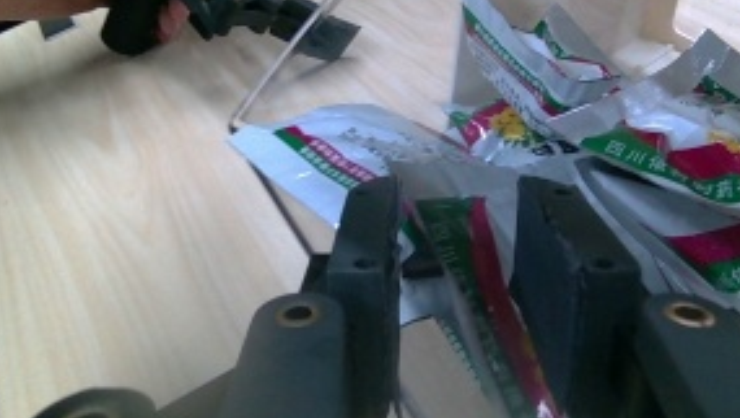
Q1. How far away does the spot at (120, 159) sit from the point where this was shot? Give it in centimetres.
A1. Around 28.4 centimetres.

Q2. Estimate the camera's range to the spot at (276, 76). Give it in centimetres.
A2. Looks like 30.4 centimetres.

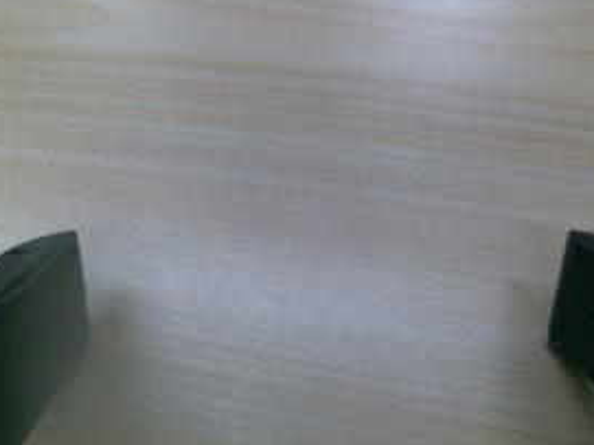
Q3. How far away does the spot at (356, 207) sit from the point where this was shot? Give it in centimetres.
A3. Around 11.2 centimetres.

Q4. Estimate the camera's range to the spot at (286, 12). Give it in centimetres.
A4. Looks like 13.8 centimetres.

